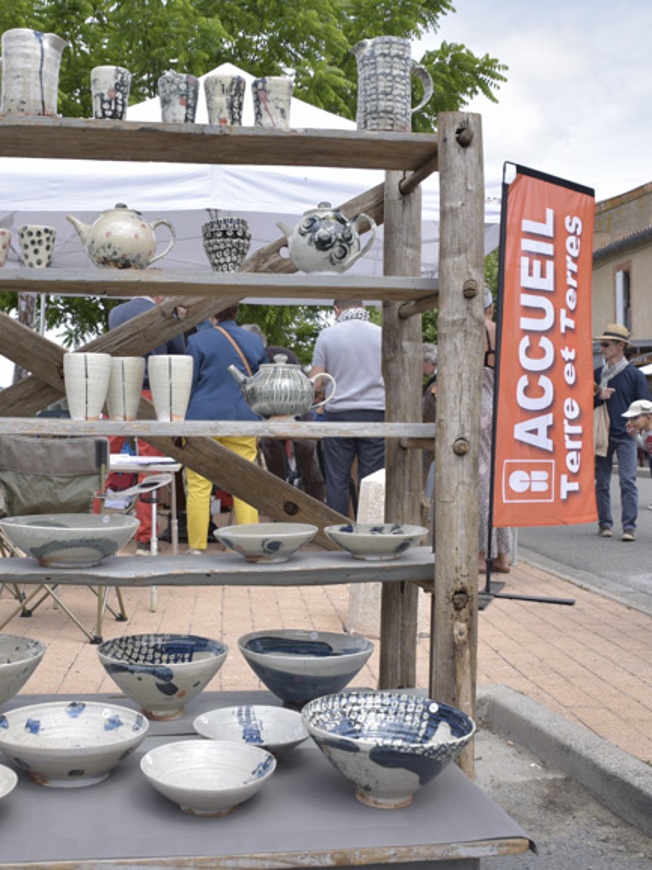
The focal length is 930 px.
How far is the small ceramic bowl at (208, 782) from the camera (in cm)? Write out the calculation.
Endpoints: (139, 765), (276, 765)
Actual size ~ 34.8 cm
Size in the image = 276 - 139 = 137 px
Distance = focal length * actual size / size in the image = 930 * 34.8 / 137 = 236.2 cm
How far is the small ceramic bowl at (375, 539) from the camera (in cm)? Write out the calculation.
Endpoints: (324, 532), (427, 532)
Actual size ~ 31.2 cm
Size in the image = 427 - 324 = 103 px
Distance = focal length * actual size / size in the image = 930 * 31.2 / 103 = 281.7 cm
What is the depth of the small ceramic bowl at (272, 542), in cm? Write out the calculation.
Endpoints: (215, 534), (315, 534)
Actual size ~ 29.7 cm
Size in the image = 315 - 215 = 100 px
Distance = focal length * actual size / size in the image = 930 * 29.7 / 100 = 276.2 cm
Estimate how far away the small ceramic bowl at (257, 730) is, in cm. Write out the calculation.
Endpoints: (201, 713), (307, 739)
Actual size ~ 31.7 cm
Size in the image = sqrt((307 - 201)**2 + (739 - 713)**2) = 109 px
Distance = focal length * actual size / size in the image = 930 * 31.7 / 109 = 270.5 cm
